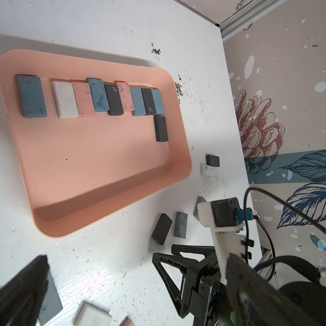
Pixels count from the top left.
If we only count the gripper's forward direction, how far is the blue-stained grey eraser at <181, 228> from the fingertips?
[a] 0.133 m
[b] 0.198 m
b
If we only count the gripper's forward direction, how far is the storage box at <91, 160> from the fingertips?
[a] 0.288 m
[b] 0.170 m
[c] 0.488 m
b
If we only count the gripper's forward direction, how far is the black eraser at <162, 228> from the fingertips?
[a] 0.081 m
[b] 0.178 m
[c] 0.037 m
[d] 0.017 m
b
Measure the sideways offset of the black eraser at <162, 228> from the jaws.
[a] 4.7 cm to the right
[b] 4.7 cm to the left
a
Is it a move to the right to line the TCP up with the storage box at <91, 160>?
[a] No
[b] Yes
a
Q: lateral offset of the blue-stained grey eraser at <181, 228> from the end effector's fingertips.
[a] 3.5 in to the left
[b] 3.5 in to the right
b
